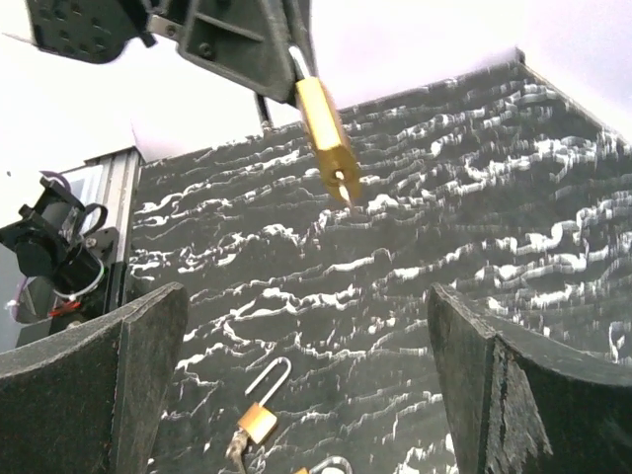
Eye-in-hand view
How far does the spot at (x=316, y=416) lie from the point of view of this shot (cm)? 40.1
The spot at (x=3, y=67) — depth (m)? 0.655
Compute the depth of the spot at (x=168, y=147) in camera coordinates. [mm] 802
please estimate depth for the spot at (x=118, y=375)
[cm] 10.0
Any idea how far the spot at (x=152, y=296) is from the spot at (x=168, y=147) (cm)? 73.5
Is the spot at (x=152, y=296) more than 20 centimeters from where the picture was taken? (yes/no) No
